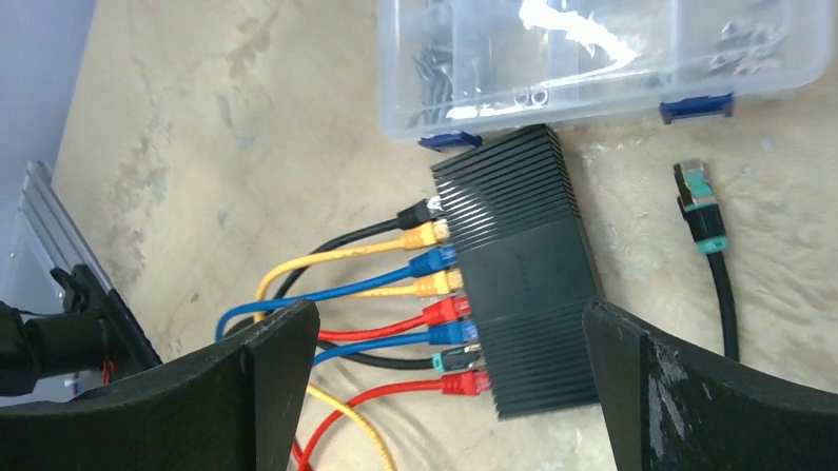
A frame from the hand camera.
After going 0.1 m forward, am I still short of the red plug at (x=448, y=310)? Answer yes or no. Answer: no
